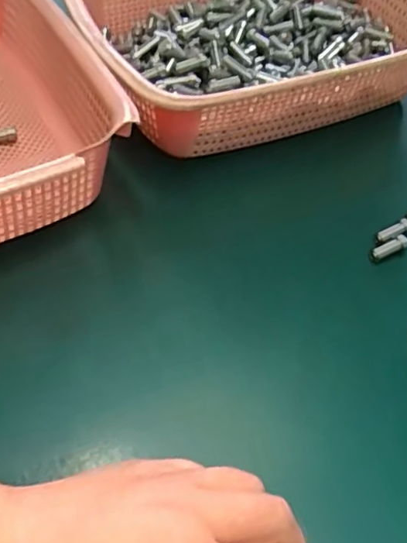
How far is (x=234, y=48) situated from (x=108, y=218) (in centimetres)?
18.3

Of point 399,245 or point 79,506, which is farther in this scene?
point 399,245

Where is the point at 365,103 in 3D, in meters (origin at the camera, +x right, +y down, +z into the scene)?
(0.129, -0.133, 0.472)

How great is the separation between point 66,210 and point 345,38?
284mm

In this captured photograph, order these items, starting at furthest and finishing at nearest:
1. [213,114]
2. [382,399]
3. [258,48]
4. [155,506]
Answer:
[258,48]
[213,114]
[382,399]
[155,506]

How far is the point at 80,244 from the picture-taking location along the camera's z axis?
0.403 m

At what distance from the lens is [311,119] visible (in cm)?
45.7

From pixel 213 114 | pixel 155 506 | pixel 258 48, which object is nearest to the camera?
pixel 155 506

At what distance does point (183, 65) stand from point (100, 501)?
1.044ft

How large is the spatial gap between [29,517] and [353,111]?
37.5 centimetres

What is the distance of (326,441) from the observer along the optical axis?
34.3 cm

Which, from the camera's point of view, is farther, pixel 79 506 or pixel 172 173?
pixel 172 173

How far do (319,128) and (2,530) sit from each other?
0.359 metres

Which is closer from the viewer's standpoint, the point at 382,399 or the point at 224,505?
the point at 224,505

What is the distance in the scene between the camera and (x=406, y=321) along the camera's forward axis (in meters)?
0.368

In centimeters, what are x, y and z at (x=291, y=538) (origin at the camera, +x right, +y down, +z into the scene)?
(3.4, 10.5, 24.7)

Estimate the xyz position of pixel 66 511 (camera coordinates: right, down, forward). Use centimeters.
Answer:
(-5.1, 8.9, 23.2)

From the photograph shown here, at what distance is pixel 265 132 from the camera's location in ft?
1.460

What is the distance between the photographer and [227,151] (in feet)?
1.458

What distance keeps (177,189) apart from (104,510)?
25.3 centimetres

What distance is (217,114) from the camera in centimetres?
40.0

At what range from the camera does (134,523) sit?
22.4cm

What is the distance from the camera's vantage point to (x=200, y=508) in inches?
9.27
